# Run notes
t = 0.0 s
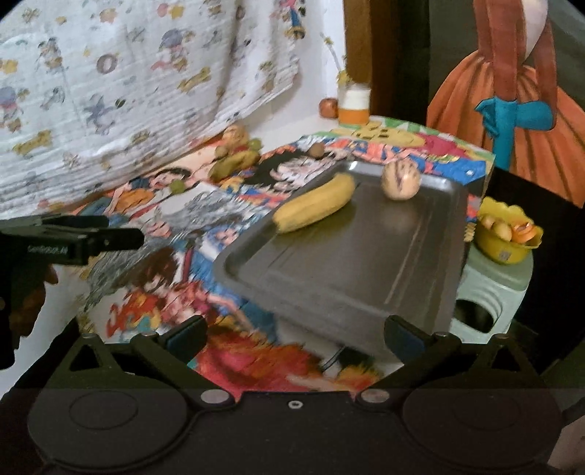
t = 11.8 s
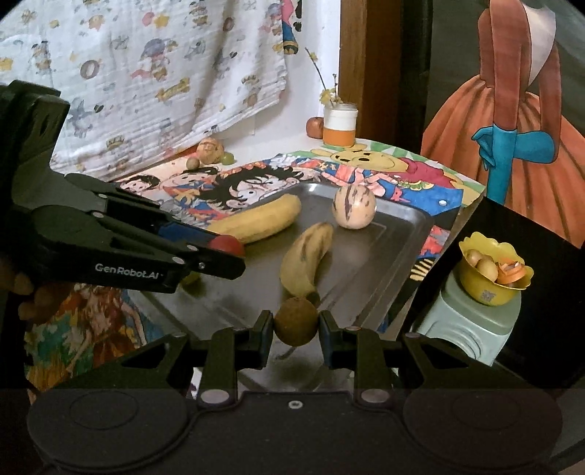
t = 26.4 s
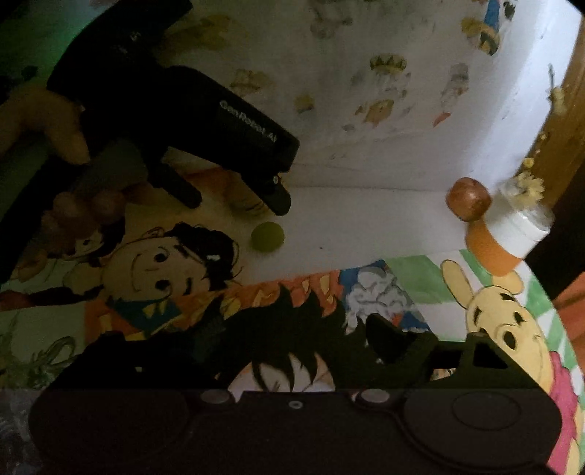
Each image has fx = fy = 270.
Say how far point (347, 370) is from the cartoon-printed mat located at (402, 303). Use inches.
3.2
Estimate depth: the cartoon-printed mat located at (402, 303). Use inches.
8.8
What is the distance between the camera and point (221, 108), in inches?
4.3
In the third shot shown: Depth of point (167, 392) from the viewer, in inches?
2.1
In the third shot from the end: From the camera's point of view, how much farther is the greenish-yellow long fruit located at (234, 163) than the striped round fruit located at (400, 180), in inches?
4.4
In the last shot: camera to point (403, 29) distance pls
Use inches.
6.4
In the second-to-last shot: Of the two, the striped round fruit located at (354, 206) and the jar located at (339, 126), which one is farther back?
jar
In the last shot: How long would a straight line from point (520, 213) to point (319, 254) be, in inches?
9.0
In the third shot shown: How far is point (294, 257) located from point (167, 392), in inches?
7.6
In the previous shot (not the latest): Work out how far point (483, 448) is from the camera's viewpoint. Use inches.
1.3
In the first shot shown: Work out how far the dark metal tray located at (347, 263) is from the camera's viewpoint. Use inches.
9.7
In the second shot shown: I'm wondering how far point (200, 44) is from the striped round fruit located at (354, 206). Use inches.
17.1
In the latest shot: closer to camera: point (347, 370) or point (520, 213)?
point (347, 370)
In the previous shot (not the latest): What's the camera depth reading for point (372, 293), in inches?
8.6
